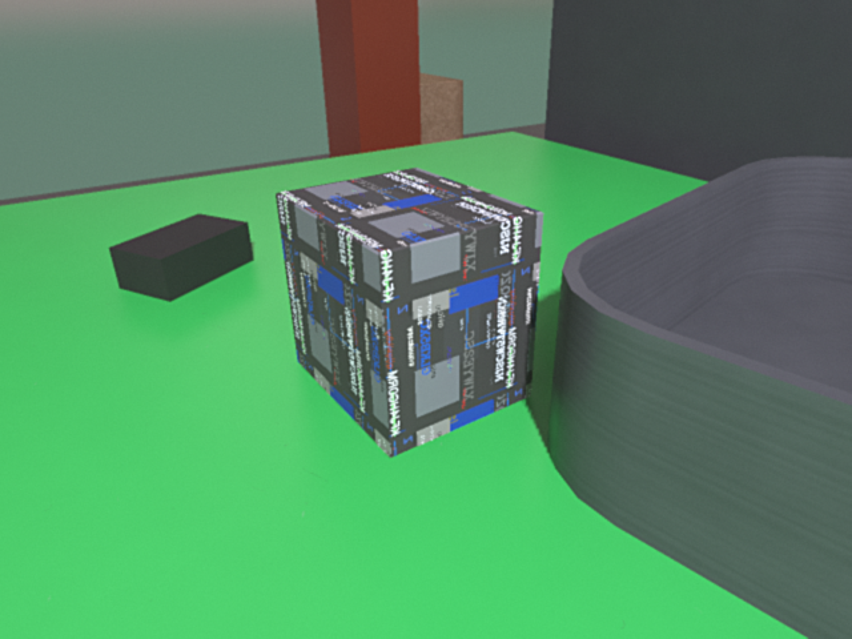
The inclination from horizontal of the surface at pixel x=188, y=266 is 90 deg.
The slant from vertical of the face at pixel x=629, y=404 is 0 deg.
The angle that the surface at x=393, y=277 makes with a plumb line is 0 deg.
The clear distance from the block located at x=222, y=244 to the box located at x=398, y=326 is 127 millimetres.
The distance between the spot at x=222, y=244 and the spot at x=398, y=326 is 248 millimetres.
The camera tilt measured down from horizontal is 27 deg.
